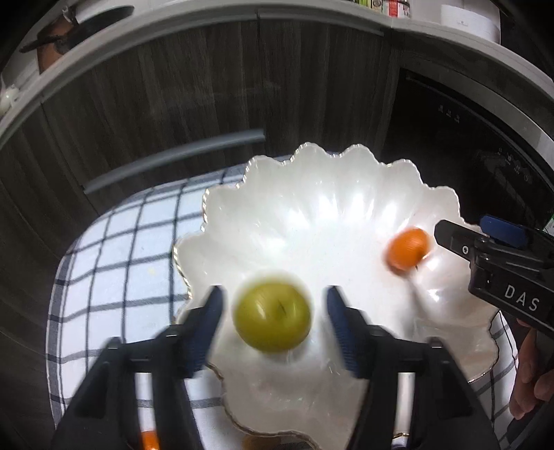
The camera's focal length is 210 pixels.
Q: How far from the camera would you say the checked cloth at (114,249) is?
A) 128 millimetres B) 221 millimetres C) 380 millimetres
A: B)
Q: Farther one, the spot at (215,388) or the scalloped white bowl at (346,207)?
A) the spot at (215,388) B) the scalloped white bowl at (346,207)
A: B)
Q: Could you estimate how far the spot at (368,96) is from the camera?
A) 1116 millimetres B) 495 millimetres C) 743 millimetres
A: B)
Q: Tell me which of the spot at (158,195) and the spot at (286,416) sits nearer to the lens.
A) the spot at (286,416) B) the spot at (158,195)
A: A)
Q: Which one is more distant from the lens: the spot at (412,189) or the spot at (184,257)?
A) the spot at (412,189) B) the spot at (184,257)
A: A)
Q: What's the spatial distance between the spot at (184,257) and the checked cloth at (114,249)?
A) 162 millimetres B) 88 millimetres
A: A)
